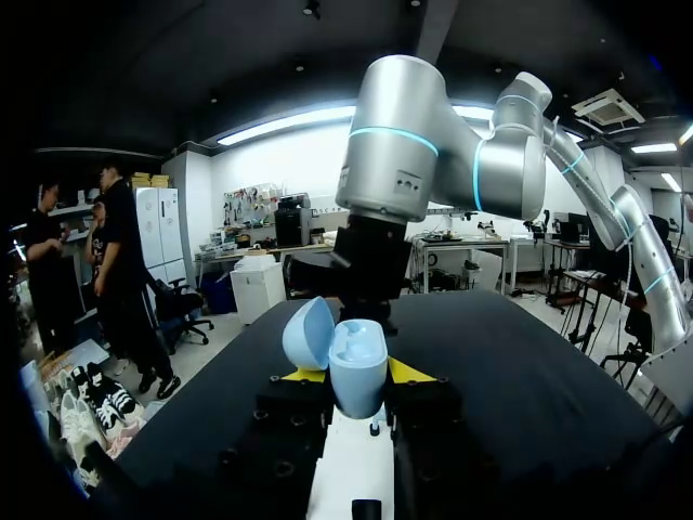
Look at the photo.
the earbud case @ (x=356, y=367) range from camera (metres): 0.09
pixel (x=403, y=113) z-depth (metres): 0.17
depth reading for pixel (x=425, y=272) (metres): 2.35
pixel (x=227, y=327) vs pixel (x=365, y=464) depth delta (metres): 2.07
